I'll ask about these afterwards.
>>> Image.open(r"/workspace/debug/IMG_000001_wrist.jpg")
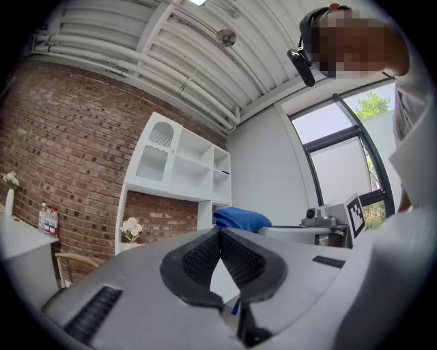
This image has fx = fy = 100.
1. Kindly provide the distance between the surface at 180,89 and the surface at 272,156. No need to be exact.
It's about 153 centimeters.
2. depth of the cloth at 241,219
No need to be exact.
Roughly 12 centimeters.
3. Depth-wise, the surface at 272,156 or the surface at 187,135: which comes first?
That's the surface at 187,135.
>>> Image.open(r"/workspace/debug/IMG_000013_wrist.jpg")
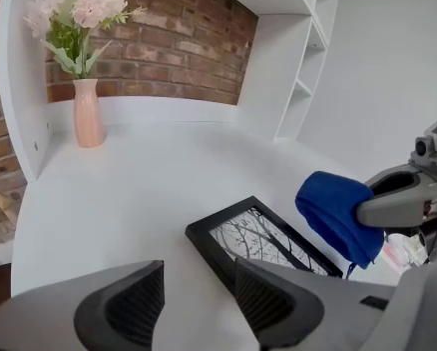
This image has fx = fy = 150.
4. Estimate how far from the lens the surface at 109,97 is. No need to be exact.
The surface at 109,97 sits about 32 centimeters away.
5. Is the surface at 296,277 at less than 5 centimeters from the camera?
no
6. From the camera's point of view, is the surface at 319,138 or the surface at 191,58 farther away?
I'd go with the surface at 319,138.
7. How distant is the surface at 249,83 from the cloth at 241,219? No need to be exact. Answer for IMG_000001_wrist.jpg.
Looks like 204 centimeters.
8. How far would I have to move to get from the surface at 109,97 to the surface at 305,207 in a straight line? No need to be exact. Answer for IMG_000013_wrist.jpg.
~49 centimeters
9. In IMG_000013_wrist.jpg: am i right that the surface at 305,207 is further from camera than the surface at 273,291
yes
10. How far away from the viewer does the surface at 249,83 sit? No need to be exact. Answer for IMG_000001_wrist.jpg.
I'd say 134 centimeters.
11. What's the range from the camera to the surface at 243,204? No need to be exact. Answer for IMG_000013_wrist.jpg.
19 centimeters or so.
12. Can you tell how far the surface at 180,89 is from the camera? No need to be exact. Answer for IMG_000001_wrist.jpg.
108 centimeters, roughly.
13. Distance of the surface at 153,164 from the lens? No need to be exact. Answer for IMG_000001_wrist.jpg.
67 centimeters from the camera.
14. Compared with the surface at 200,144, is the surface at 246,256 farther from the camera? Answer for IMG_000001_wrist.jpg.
no
